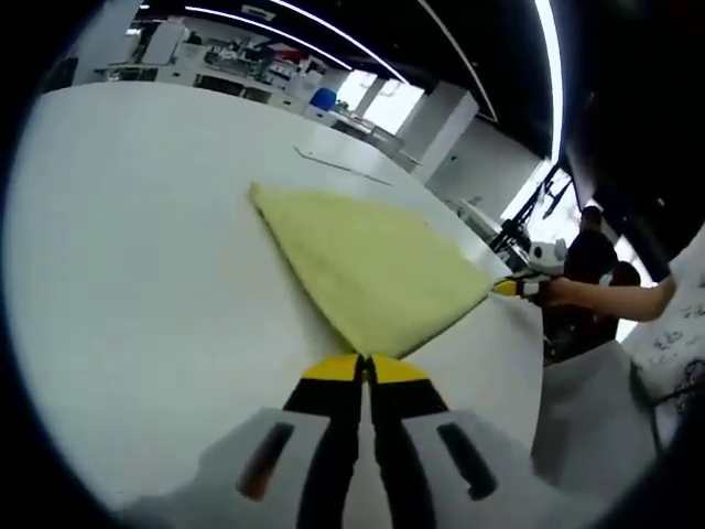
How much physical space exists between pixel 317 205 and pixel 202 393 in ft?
0.793

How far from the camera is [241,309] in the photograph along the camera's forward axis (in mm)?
130

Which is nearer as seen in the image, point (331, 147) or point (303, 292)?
point (303, 292)

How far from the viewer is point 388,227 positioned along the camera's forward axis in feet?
1.151

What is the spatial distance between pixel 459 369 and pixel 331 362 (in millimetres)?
153

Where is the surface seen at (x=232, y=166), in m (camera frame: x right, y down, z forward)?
(-0.170, -0.119, 0.252)

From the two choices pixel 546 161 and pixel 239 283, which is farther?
pixel 546 161

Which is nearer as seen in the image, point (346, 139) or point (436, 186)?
point (346, 139)

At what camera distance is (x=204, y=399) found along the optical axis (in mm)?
77

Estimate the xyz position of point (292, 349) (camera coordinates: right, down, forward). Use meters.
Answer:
(-0.043, 0.056, 0.130)

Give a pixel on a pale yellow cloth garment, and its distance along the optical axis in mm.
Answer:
(368, 269), 235 mm

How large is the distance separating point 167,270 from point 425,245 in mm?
359

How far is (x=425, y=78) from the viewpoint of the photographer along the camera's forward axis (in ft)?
13.932

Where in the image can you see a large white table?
[131, 276]

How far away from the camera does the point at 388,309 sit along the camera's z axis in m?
0.205

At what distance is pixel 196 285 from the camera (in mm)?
120

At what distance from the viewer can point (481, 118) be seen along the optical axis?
170.86 inches

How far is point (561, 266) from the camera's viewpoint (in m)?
0.340

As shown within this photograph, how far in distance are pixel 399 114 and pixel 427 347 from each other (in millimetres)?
6305
